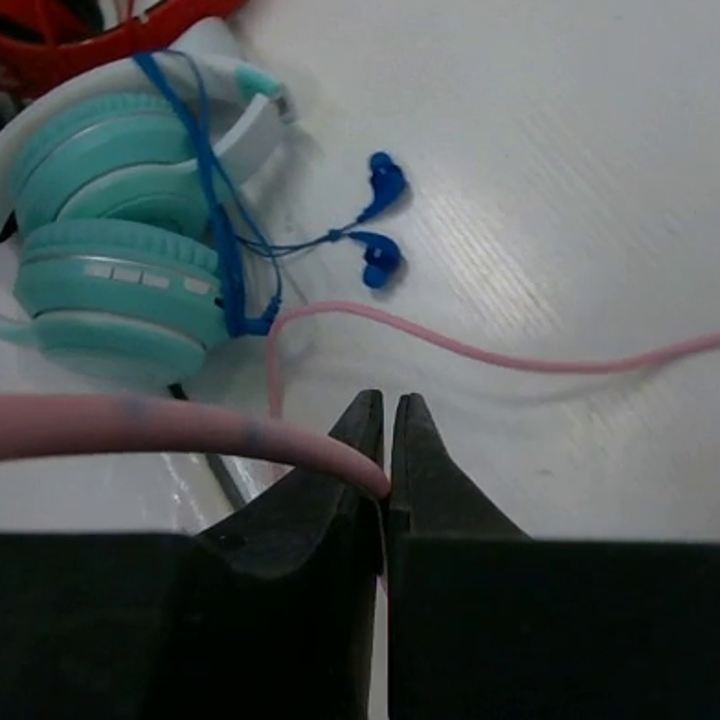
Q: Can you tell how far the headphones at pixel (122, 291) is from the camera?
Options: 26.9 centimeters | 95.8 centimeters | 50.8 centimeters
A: 26.9 centimeters
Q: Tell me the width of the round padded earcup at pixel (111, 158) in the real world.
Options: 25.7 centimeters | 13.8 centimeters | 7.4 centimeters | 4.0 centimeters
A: 7.4 centimeters
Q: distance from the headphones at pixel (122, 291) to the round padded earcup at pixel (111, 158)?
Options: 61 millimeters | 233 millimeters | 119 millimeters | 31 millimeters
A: 61 millimeters
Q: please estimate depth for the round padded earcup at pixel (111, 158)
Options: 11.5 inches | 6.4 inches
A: 11.5 inches
